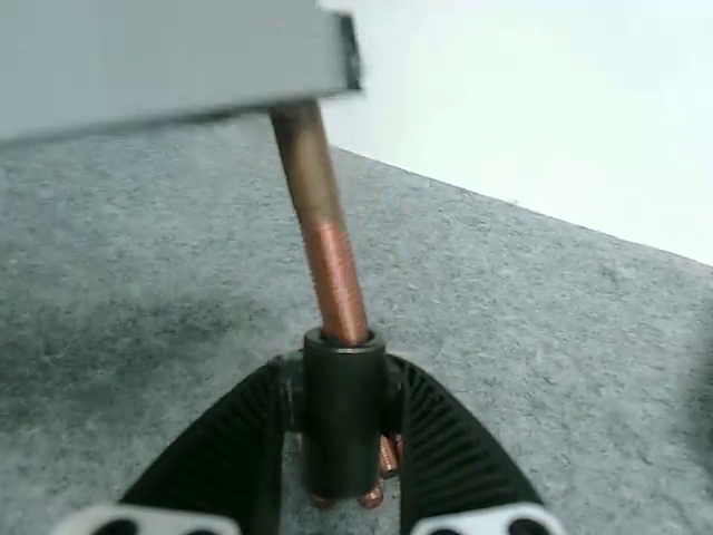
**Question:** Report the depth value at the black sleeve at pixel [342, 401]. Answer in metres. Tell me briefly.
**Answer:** The range from the camera to the black sleeve at pixel [342, 401] is 0.112 m.

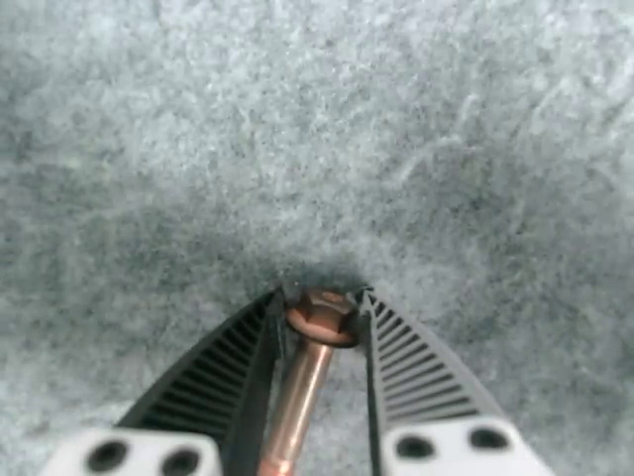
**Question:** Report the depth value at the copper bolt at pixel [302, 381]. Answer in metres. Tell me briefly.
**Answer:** The range from the camera to the copper bolt at pixel [302, 381] is 0.116 m.

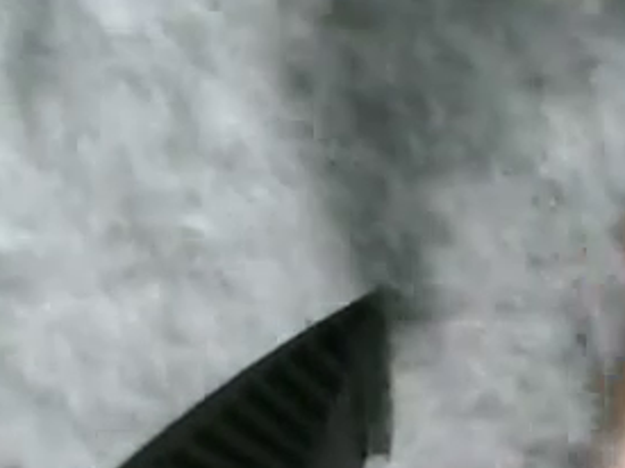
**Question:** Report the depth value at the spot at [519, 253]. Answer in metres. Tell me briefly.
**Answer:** The range from the camera to the spot at [519, 253] is 0.112 m.

